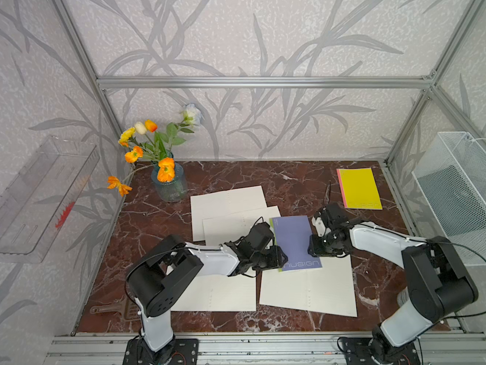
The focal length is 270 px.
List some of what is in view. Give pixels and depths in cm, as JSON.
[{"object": "yellow notebook pink spine", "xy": [360, 190], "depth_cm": 111.9}, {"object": "glass vase with flowers", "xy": [148, 146], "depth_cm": 95.9}]
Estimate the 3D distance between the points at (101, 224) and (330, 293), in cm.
86.7
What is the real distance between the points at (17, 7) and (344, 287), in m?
1.181
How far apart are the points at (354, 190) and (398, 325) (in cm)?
60.6
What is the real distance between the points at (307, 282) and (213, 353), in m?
0.349
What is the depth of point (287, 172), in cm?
119.8
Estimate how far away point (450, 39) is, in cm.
86.2
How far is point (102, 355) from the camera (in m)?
0.767
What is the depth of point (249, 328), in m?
0.800
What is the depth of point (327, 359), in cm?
74.5
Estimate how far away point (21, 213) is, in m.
0.676
